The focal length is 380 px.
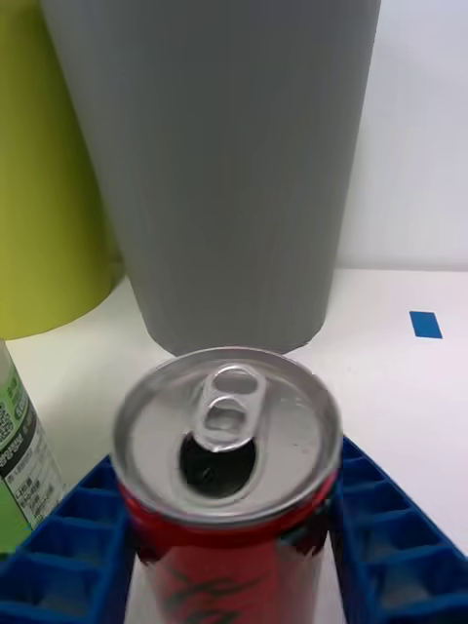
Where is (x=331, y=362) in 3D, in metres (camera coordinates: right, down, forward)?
(0.069, 0.034, 0.267)

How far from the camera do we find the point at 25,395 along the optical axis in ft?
0.442

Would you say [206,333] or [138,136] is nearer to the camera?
[138,136]

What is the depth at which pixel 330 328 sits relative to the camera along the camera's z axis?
0.303m

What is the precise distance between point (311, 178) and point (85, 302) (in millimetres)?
228

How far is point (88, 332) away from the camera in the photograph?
0.319m

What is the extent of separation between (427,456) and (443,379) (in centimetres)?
6.7

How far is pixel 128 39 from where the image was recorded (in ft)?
0.548

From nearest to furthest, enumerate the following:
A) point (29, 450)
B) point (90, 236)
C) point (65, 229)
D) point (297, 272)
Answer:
point (29, 450) < point (297, 272) < point (65, 229) < point (90, 236)

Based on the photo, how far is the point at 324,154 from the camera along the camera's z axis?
20.9 cm

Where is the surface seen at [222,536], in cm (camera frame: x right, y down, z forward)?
(-0.2, 4.7, 8.0)

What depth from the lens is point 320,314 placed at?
29.1 centimetres

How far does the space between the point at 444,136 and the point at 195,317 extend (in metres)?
0.265

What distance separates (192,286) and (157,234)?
0.038 m

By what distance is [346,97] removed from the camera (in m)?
0.200

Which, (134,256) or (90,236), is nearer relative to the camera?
(134,256)

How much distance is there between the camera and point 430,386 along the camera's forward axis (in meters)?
0.239

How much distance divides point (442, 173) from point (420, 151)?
0.028 meters

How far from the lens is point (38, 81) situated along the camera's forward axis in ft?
0.810

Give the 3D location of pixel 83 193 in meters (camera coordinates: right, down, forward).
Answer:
(-0.122, -0.098, 0.310)

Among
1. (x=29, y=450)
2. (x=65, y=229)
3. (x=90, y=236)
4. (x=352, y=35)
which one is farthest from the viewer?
(x=90, y=236)

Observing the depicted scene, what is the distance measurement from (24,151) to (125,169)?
0.096 metres
